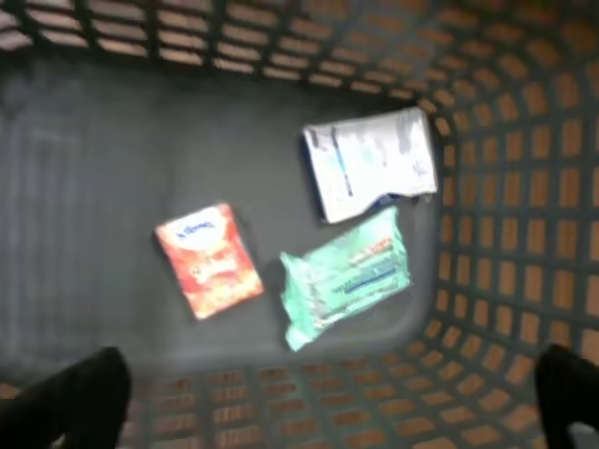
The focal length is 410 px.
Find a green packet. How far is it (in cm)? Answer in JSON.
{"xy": [346, 277], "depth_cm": 32.9}
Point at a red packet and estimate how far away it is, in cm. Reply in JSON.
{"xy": [207, 261], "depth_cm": 28.5}
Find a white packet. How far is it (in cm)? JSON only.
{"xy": [371, 164], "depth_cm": 34.0}
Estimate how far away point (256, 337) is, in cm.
32.7
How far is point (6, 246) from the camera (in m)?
0.265
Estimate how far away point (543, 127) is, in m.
0.284
